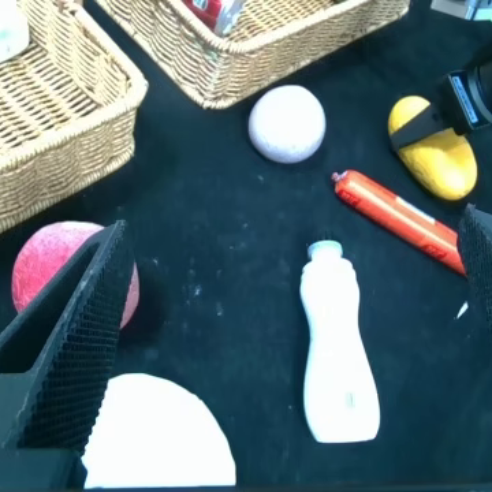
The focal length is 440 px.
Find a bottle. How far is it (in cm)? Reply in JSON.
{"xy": [336, 347], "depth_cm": 28.7}
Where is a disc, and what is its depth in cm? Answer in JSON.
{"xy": [159, 438], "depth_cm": 22.9}
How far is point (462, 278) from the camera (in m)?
0.398
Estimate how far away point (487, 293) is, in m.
0.108
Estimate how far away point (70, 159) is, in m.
0.280
